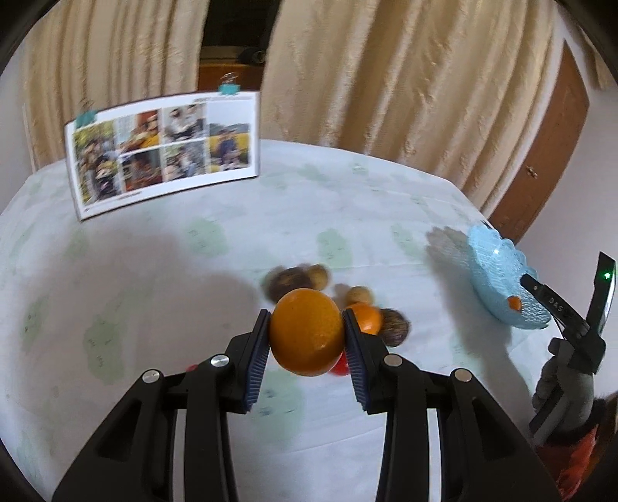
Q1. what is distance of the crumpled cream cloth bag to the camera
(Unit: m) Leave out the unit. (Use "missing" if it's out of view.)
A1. missing

Q2. Depth to the large orange, please. (Unit: m) Leave out the unit. (Use "missing" if it's out of view.)
A2. 0.097

Q3. Please tell me the depth of the point at x=352, y=95 as seen from the camera. (Unit: m) Leave out the unit.
A3. 0.616

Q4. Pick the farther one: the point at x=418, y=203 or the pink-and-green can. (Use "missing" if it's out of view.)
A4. missing

